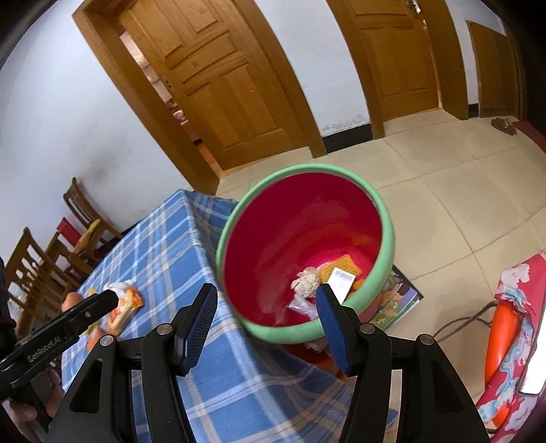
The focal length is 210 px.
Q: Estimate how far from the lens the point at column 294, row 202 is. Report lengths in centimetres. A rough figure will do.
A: ~35 centimetres
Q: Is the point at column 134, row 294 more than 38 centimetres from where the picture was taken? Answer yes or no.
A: no
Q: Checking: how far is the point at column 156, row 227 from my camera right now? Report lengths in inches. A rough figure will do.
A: ~16 inches
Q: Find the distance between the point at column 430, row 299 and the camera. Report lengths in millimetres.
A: ~528 millimetres
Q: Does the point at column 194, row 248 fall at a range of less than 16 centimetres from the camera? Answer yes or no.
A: no
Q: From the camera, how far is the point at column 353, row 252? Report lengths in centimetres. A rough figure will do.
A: ~43 centimetres
